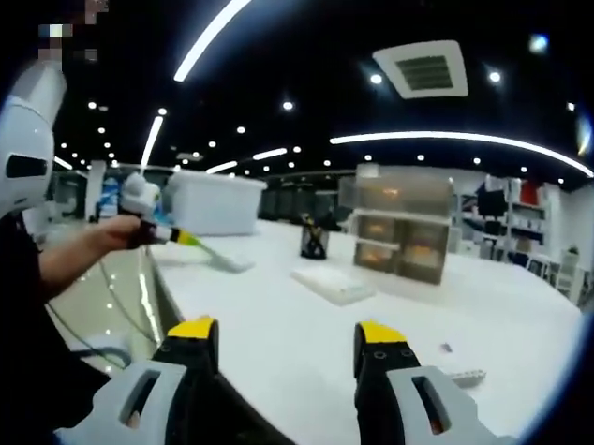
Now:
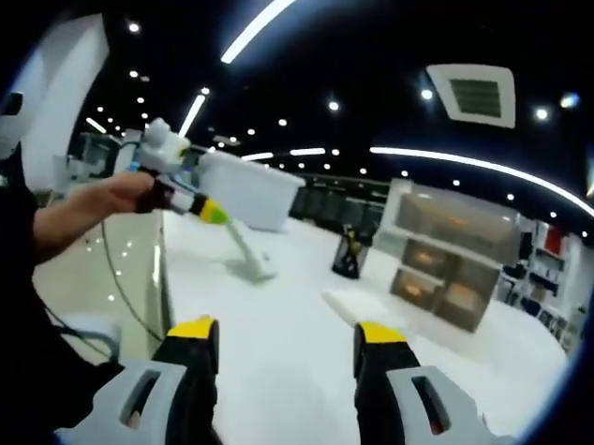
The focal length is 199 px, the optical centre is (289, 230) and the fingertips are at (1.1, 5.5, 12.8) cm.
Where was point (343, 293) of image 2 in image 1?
[310, 272]
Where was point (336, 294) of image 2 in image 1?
[304, 274]
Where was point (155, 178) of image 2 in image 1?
[141, 219]
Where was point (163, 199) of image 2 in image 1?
[148, 233]
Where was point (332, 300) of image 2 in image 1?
[301, 278]
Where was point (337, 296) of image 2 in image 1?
[305, 275]
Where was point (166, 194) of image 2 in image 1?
[150, 229]
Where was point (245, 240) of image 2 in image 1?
[219, 252]
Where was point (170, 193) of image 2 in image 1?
[153, 228]
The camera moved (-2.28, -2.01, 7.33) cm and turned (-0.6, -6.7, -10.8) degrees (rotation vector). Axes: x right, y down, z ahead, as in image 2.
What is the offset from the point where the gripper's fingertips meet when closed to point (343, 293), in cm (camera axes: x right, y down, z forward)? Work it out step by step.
Same point in image 1: (310, 272)
Lens distortion: too large to triangulate
Depth by eye ≈ 31.3 cm
Right of the camera ≈ 9.0 cm
Down from the camera ≈ 10.6 cm
Offset = (right, down, depth) - fingertips = (9.0, 10.6, 31.3) - (1.1, 5.5, 12.8) = (7.9, 5.1, 18.5) cm
Between the fingers? no
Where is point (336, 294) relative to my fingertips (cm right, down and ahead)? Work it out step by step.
Same point in image 1: (304, 274)
Lens distortion: too large to triangulate
Depth by eye ≈ 30.3 cm
Right of the camera ≈ 7.6 cm
Down from the camera ≈ 10.4 cm
Offset = (right, down, depth) - fingertips = (7.6, 10.4, 30.3) - (1.1, 5.5, 12.8) = (6.5, 4.9, 17.5) cm
Between the fingers? no
